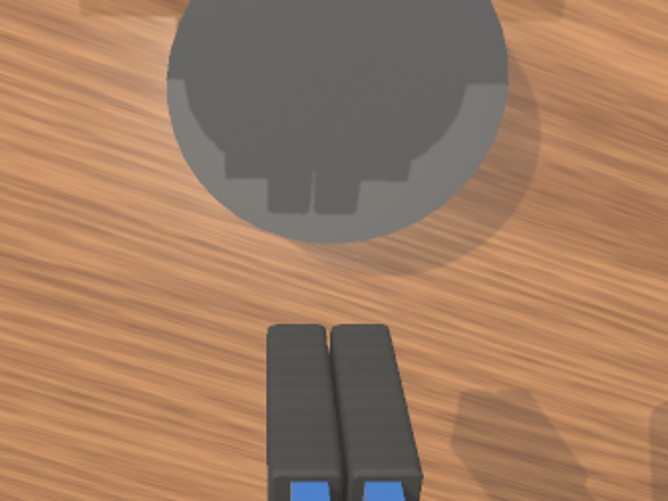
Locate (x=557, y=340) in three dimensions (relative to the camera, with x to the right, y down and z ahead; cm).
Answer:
(5.6, 2.3, 20.3)

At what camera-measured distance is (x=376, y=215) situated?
157 millimetres

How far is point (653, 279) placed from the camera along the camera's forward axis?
0.640 ft

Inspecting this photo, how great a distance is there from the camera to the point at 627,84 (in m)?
0.169

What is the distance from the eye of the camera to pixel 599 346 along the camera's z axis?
0.205 m

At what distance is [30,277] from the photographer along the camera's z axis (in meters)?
0.184

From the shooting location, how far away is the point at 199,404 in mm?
207

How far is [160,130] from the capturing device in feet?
0.548

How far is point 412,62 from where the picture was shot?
14.1cm

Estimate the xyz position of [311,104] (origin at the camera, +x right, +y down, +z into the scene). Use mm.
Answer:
(-5, -28, 144)

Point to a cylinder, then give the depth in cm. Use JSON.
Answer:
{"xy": [336, 74], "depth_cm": 14.1}
